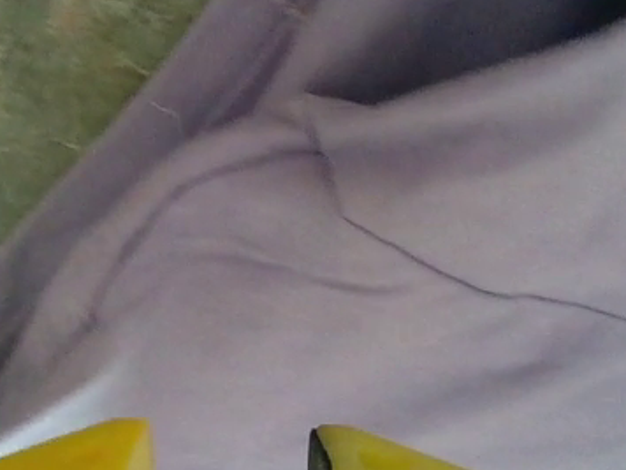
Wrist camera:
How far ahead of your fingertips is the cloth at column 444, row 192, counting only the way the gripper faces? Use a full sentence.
The forward offset of the cloth at column 444, row 192 from the gripper's fingertips along the tool axis is 6.4 centimeters.
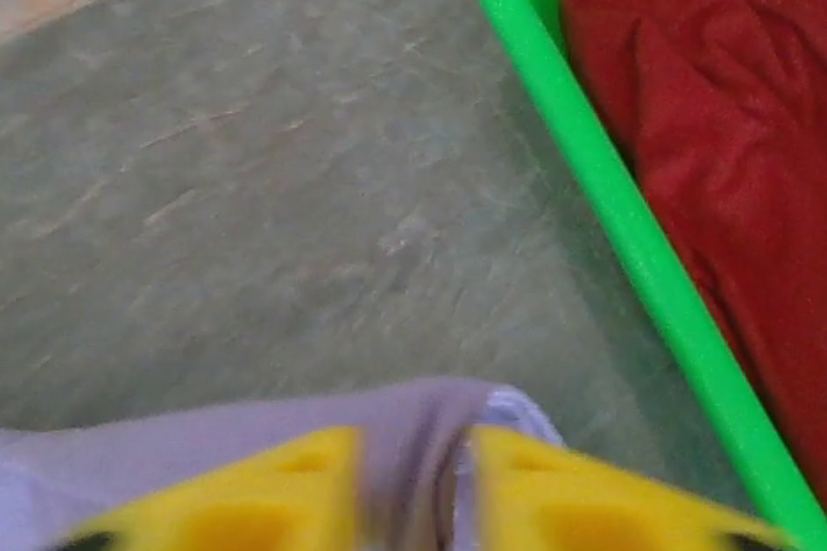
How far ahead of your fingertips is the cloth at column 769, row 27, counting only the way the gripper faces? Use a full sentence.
The forward offset of the cloth at column 769, row 27 from the gripper's fingertips along the tool axis is 20.8 centimeters.
